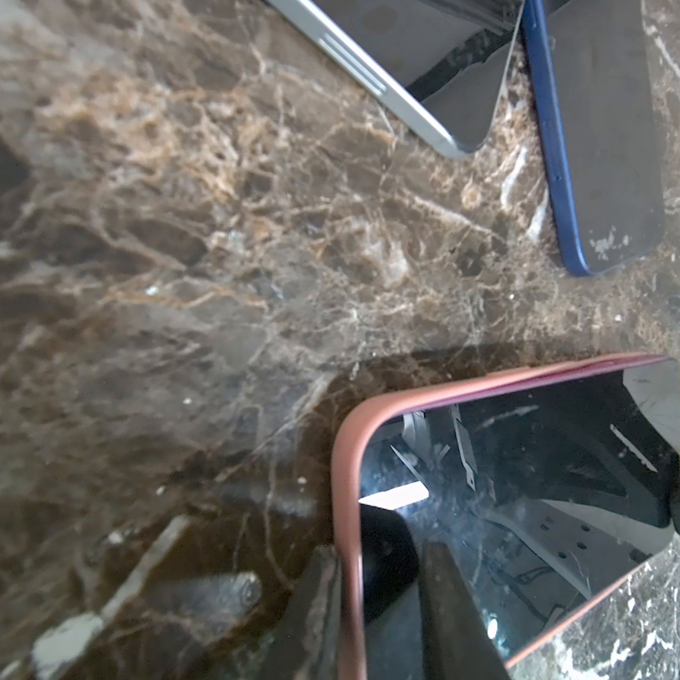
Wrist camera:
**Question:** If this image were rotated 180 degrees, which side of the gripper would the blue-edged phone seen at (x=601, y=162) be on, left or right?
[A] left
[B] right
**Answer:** A

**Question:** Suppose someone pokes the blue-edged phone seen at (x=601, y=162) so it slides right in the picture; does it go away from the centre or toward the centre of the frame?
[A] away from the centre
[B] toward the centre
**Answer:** A

